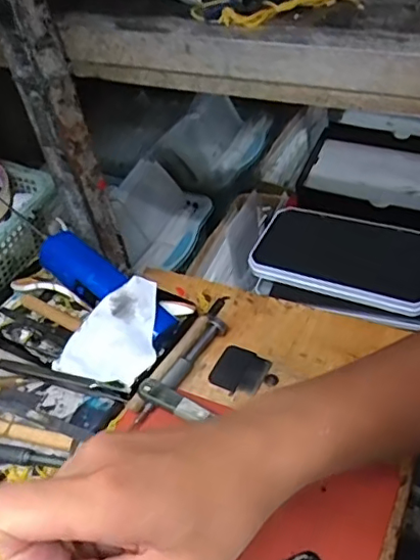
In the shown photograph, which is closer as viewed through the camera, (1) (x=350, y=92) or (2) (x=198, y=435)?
(2) (x=198, y=435)

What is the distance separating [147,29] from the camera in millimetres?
386

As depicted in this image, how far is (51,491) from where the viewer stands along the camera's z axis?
0.245m

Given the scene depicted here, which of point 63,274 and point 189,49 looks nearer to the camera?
point 189,49

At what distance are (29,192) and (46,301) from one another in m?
0.119

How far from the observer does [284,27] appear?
35.8 cm

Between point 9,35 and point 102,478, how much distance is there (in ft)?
0.986

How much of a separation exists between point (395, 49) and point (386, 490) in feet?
0.893

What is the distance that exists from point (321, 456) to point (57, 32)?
33.1 centimetres

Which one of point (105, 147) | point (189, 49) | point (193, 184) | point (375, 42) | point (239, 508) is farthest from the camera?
point (105, 147)

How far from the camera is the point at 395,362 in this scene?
1.004 feet

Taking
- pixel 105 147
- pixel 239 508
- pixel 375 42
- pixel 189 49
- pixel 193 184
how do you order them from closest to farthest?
pixel 239 508
pixel 375 42
pixel 189 49
pixel 193 184
pixel 105 147

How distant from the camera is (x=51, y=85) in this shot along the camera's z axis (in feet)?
1.357

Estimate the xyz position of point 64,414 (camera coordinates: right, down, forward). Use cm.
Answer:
(-11.2, 10.4, 45.2)

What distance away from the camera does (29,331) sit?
51.2 cm

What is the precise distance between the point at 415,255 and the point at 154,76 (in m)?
0.292

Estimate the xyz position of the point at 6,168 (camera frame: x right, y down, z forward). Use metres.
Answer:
(-0.198, -0.109, 0.569)

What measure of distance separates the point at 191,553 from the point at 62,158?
313mm

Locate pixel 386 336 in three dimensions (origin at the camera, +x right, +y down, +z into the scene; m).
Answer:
(0.142, 0.045, 0.454)

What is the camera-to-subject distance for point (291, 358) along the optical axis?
1.507ft

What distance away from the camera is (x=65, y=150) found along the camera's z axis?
44.9 centimetres

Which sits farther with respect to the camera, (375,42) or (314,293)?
(314,293)

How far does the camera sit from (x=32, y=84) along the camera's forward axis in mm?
413
